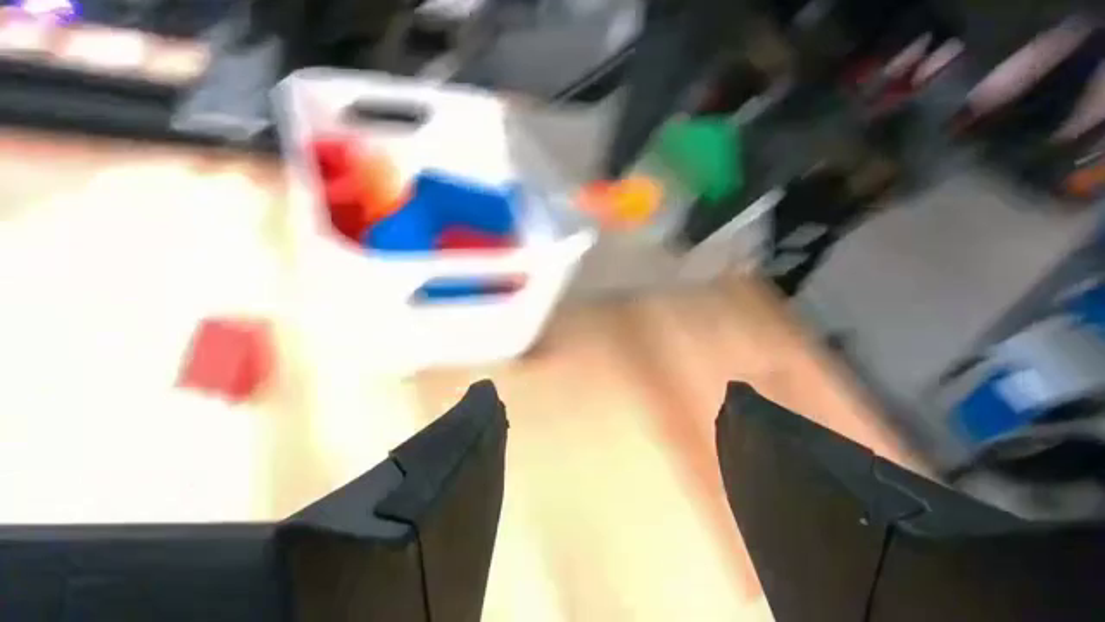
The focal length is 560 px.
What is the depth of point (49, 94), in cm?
36.7
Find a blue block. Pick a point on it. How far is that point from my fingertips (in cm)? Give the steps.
Where the fingertips would meet: pixel (609, 414), depth ≈ 11.0 cm
Blue block: pixel (467, 204), depth ≈ 34.6 cm
Ahead = object depth − fingertip depth = 34.6 − 11.0 = 23.6 cm
Right of the fingertips ≈ -6.6 cm
Down from the fingertips ≈ -8.8 cm
Total distance = √(ahead² + right² + down²) = √(23.6² + (-6.6)² + (-8.8)²) = 26.0 cm
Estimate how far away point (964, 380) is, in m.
1.879
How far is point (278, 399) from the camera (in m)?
0.266
